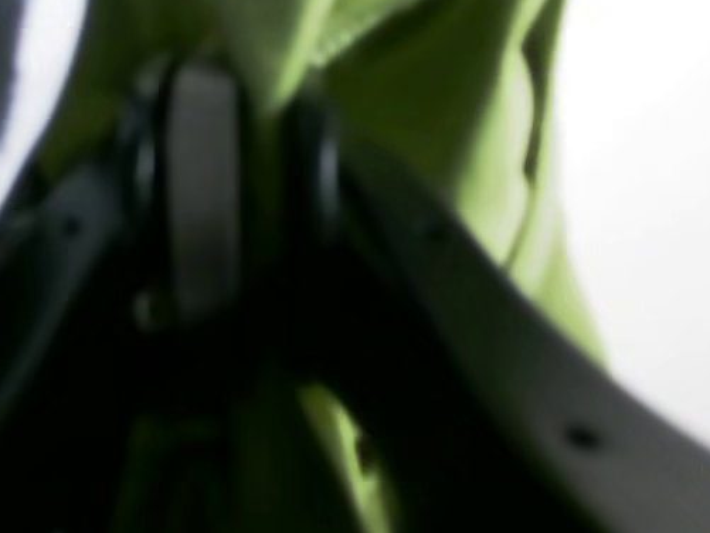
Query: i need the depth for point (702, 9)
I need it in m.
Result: Roughly 0.244 meters from the viewpoint.
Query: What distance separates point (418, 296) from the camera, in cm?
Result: Roughly 7.5 centimeters from the viewpoint.
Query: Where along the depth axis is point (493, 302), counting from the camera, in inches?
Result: 3.0 inches from the camera.
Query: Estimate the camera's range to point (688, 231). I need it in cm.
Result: Maybe 26.6 centimeters.
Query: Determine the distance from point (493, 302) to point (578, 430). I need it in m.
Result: I get 0.017 meters.
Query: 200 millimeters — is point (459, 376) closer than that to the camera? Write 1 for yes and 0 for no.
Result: 1
